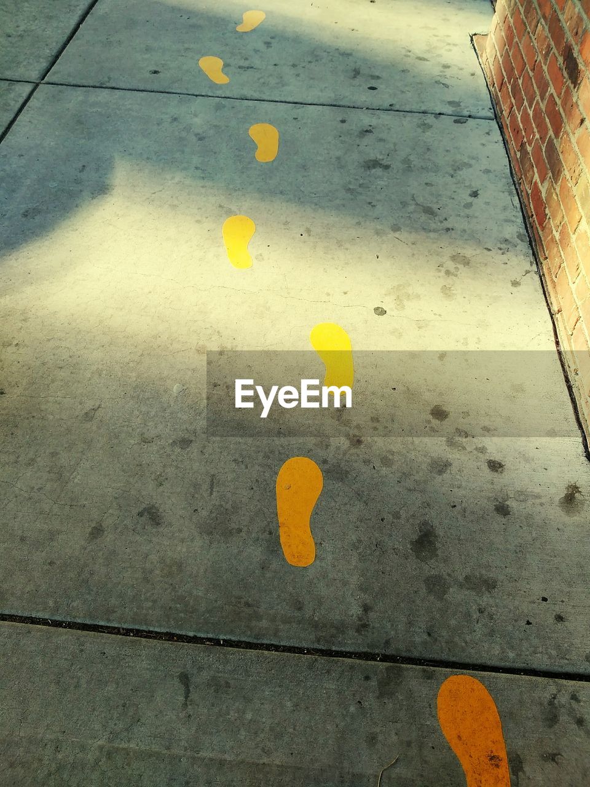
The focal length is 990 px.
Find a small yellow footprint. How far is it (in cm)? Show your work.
Pixel: (334, 353)
Opposite edges: (323, 323), (349, 387)
Apparent size = √((349 - 323)² + (387 - 323)²) = 69 px
Actual size ≈ 16.8 cm
Depth = focal length × actual size / apparent size = 990 × 16.8 / 69 = 241.0 cm
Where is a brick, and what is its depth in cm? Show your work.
Pixel: (566, 300)
Opposite edges: (560, 270), (573, 329)
Apparent size = √((573 - 560)² + (329 - 270)²) = 60 px
Actual size ≈ 14.8 cm
Depth = focal length × actual size / apparent size = 990 × 14.8 / 60 = 244.2 cm
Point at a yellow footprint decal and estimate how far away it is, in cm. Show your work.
Pixel: (297, 508)
Opposite edges: (295, 565), (299, 457)
Apparent size = √((299 - 295)² + (565 - 457)²) = 108 px
Actual size ≈ 23.3 cm
Depth = focal length × actual size / apparent size = 990 × 23.3 / 108 = 213.6 cm
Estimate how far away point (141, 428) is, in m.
2.233
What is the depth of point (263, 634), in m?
1.957
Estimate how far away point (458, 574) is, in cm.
204.0
